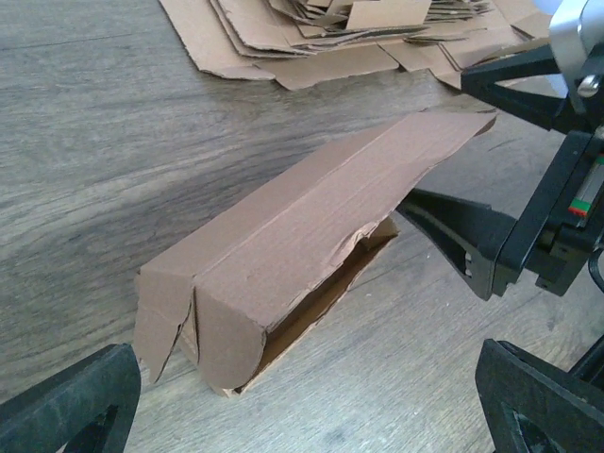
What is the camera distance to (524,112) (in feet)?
0.740

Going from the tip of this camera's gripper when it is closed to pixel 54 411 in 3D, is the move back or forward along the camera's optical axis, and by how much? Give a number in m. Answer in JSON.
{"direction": "back", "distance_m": 0.030}

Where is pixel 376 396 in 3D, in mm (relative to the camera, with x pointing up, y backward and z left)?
(-134, -295, -56)

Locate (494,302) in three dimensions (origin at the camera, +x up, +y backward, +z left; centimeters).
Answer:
(-7.4, -37.6, -19.3)

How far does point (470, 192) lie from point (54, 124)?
414 millimetres

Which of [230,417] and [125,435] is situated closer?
[125,435]

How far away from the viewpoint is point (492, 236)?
0.153 m

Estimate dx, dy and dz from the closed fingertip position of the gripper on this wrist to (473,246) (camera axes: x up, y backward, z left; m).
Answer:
(0.027, -0.061, -0.071)

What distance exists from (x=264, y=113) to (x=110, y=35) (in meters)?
0.155

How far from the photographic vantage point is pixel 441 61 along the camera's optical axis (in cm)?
50.0

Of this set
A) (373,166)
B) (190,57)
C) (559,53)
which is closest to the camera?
(559,53)

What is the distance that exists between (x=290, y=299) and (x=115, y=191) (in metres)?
0.214

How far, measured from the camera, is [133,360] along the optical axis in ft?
0.307

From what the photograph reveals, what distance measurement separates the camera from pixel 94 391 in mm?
76

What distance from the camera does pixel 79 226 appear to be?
26.5 cm

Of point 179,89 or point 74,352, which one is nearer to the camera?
point 74,352

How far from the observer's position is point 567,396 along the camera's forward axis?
0.207 feet

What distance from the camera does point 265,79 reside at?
0.344 meters

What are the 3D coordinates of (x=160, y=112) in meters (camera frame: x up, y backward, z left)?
(0.103, -0.323, 0.127)

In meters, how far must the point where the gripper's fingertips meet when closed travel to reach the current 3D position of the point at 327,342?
0.211

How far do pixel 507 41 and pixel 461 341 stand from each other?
0.492 metres

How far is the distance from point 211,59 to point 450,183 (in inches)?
11.30

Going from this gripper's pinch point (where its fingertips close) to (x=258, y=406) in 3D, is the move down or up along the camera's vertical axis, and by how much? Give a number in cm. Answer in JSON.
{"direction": "down", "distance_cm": 9.1}

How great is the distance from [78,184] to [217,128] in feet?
0.407

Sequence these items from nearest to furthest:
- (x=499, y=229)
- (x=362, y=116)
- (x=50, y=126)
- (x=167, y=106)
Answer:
(x=499, y=229) < (x=50, y=126) < (x=167, y=106) < (x=362, y=116)

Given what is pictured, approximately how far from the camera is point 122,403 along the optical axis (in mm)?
87

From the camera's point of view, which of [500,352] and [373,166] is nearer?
[500,352]
